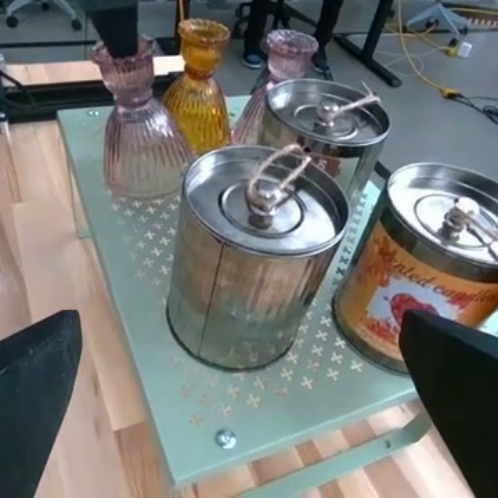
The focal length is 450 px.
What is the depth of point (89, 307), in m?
0.433
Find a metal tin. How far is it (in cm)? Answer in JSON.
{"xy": [252, 255], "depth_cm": 18.0}
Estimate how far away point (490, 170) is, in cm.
234.7
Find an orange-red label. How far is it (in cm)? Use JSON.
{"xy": [394, 284], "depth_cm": 21.6}
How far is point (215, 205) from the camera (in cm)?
19.6
